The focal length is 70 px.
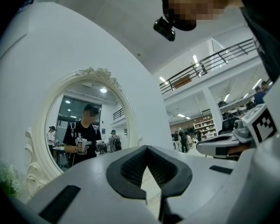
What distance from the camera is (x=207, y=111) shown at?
4.040 m

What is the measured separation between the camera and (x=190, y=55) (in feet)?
9.703

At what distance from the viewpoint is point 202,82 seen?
6.162 feet

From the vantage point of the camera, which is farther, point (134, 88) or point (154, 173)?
point (134, 88)

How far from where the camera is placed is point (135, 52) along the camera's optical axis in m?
3.539

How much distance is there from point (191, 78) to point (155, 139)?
3.112 m

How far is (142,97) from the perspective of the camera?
65.0cm

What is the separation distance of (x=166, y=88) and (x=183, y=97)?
3.384ft

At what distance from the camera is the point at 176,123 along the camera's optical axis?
482.9cm

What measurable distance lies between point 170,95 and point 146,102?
2.476 metres

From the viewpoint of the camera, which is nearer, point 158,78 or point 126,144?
point 126,144

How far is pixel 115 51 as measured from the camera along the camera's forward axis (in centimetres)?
61.0

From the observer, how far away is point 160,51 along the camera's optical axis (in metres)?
3.316

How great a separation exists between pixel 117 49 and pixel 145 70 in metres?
0.481

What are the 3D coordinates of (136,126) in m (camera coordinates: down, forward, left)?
(0.098, 0.477, 0.026)

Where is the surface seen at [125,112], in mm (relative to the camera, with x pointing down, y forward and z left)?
(5, 486, 97)

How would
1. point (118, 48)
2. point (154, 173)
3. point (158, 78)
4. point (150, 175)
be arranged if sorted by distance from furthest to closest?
point (158, 78) → point (118, 48) → point (150, 175) → point (154, 173)

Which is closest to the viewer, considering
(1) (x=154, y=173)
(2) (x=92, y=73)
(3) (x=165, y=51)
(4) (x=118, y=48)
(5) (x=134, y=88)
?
(1) (x=154, y=173)

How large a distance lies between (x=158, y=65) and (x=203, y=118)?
17.076 ft

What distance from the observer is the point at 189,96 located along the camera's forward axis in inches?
90.18

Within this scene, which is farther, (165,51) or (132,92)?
(165,51)

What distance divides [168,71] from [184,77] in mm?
1996

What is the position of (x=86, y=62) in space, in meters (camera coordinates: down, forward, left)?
(-0.310, 0.342, 0.340)
